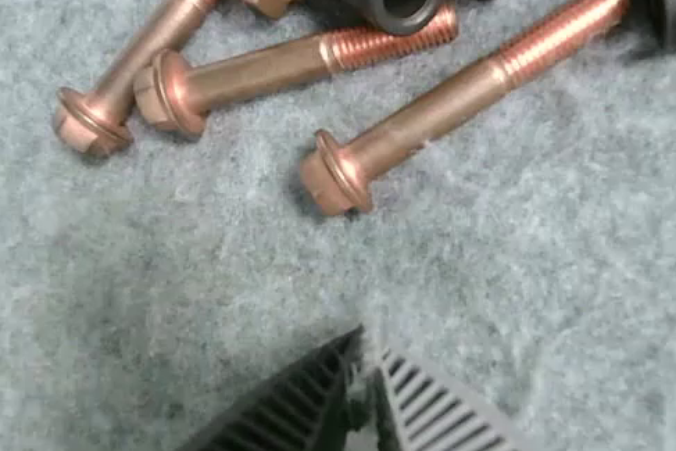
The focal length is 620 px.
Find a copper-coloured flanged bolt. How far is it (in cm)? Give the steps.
Pixel: (338, 172)
Endpoints: (309, 189), (585, 44)
Apparent span = √((585 - 309)² + (189 - 44)²) = 312 px
Real span ≈ 6.2 cm
Depth = focal length × real span / apparent span = 620 × 6.2 / 312 = 12.3 cm
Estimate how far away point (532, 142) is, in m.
0.126
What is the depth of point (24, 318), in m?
0.158
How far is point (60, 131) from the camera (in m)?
0.147
